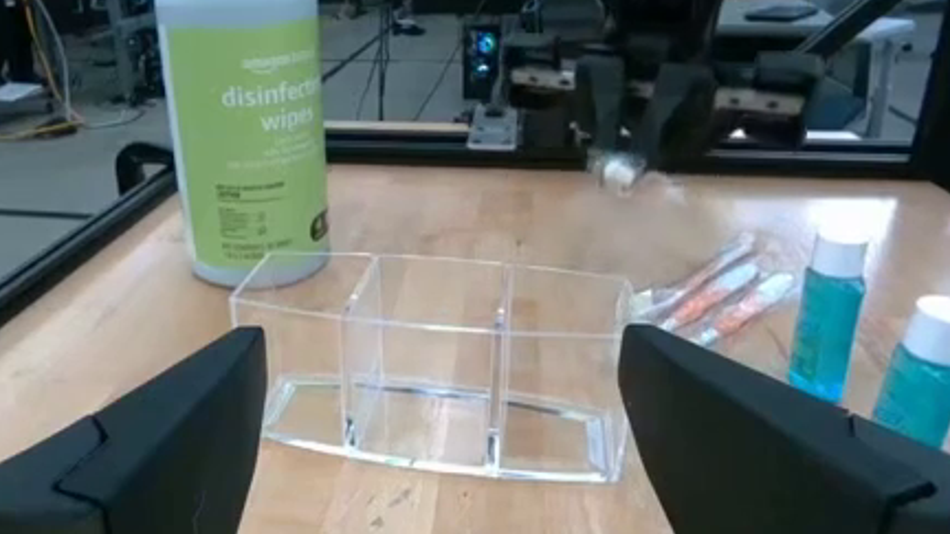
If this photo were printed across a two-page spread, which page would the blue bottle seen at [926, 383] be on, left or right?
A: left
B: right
B

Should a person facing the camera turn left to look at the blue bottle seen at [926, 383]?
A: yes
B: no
A

